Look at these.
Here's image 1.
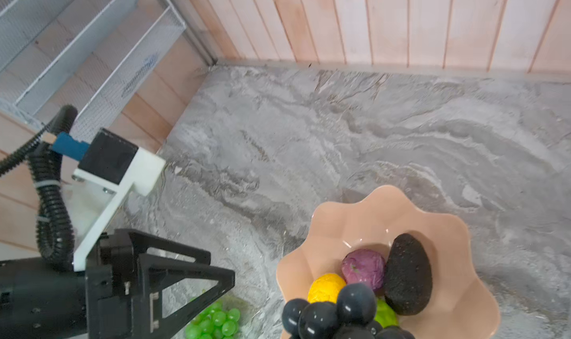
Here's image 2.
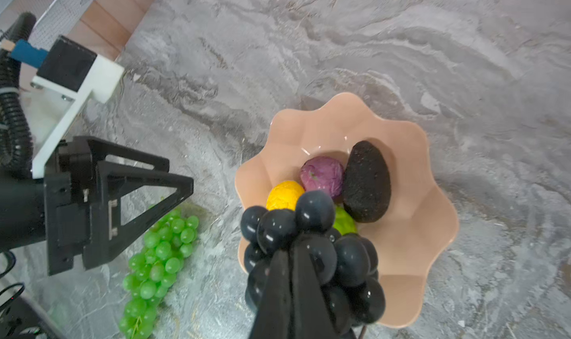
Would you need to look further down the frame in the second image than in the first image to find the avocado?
no

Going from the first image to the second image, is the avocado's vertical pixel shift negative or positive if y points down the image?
negative

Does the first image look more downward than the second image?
no

